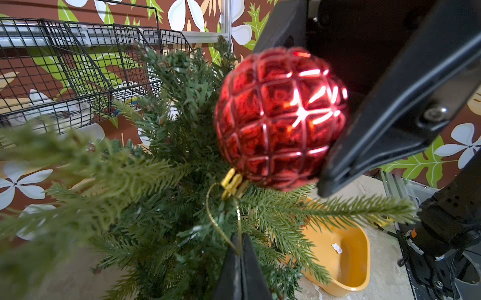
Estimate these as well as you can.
the faceted red ornament grasp width: 1.7 in.
the faceted red ornament depth from viewpoint: 2.0 in.
